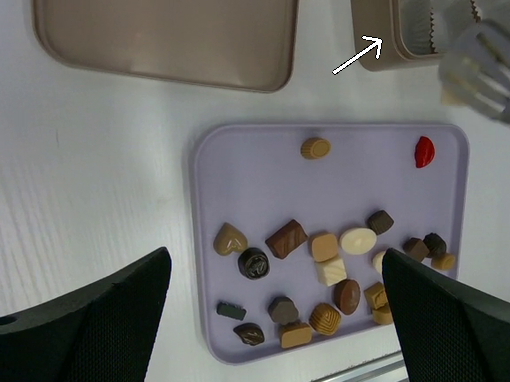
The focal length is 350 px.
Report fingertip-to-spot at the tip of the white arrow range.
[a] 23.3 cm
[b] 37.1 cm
a
